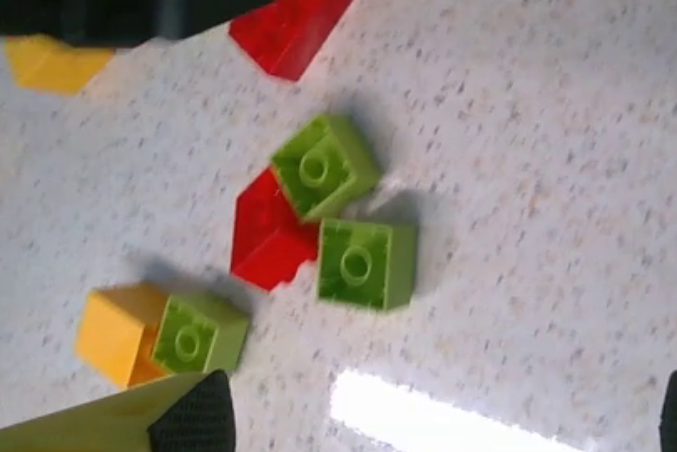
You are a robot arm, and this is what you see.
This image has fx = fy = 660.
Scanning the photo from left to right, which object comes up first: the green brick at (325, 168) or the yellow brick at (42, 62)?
the yellow brick
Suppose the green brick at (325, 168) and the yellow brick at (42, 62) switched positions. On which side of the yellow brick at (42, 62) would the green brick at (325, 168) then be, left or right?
left
